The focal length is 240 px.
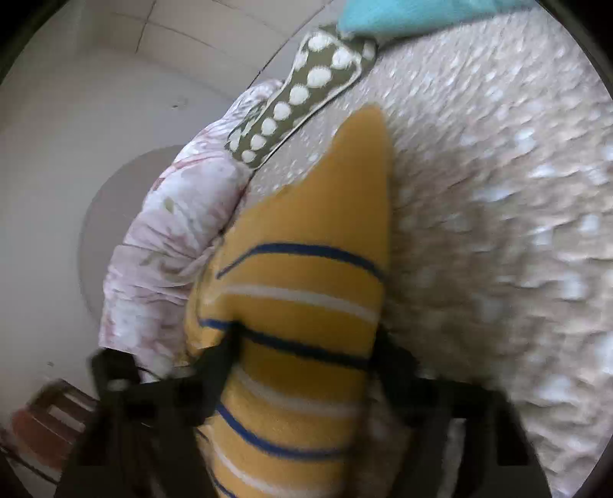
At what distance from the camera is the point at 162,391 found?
6.1cm

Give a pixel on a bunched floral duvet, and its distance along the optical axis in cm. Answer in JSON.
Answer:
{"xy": [172, 238], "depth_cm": 47.5}

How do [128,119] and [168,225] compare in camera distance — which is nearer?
[168,225]

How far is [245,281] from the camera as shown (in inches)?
4.57

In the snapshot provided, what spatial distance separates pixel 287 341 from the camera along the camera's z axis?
0.095m

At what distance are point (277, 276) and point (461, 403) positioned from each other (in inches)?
3.55

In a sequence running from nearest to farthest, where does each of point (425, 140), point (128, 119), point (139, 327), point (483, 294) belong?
point (483, 294) < point (425, 140) < point (139, 327) < point (128, 119)

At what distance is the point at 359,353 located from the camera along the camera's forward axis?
91mm

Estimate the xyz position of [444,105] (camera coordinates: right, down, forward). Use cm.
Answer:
(10.1, -11.3, 11.6)

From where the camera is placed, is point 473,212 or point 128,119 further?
point 128,119

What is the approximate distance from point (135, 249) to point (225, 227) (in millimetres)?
251

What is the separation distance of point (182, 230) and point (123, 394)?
0.499 meters

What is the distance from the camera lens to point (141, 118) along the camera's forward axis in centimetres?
121.5

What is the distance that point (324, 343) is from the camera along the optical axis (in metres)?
0.090

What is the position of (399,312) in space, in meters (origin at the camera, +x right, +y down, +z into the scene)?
(0.045, 0.022, 0.100)

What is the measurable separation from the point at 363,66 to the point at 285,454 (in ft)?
1.447

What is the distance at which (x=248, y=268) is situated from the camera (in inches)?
4.70

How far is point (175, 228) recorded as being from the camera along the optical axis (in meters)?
0.479
